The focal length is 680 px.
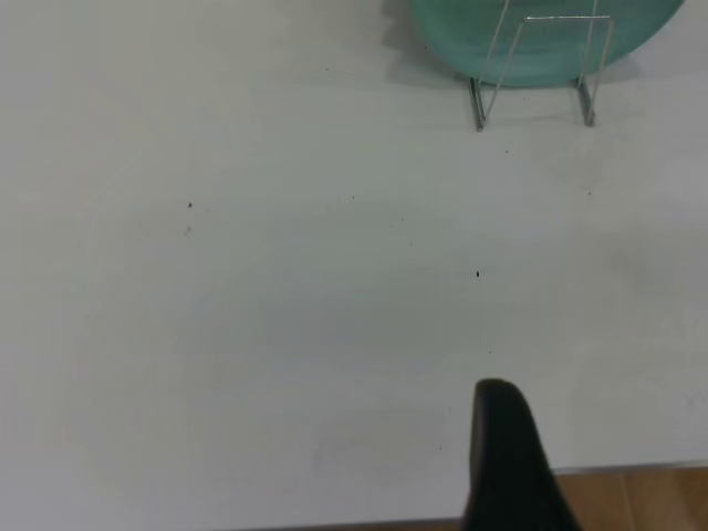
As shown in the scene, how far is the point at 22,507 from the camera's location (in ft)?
1.342

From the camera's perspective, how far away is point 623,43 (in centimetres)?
51.0

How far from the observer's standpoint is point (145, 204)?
0.505 meters

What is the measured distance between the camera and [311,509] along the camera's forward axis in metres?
0.401

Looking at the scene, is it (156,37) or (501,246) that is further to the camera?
(156,37)

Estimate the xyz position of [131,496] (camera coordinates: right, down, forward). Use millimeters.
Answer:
(-138, 133, 409)

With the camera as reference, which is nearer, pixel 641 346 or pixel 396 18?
pixel 641 346

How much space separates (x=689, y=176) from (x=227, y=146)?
34.4cm

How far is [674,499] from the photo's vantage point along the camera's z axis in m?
0.401

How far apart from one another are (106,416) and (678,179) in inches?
16.77

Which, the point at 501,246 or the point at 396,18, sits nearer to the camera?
the point at 501,246

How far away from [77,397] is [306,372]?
14.7 centimetres

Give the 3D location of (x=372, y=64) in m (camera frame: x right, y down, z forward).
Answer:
(0.009, -0.172, 0.559)

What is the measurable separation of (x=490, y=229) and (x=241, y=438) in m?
0.222

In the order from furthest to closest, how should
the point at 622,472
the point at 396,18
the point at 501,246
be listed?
the point at 396,18
the point at 501,246
the point at 622,472

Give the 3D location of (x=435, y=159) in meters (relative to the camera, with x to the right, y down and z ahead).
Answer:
(0.056, -0.086, 0.513)

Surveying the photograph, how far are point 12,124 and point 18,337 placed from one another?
18.9 cm

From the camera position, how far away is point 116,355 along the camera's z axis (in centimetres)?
45.1

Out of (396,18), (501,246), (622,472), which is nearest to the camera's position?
(622,472)

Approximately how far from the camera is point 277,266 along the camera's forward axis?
1.564 feet

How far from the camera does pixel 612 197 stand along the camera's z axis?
0.491 m

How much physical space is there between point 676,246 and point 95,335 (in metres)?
0.400

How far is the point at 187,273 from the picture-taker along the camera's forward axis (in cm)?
47.7
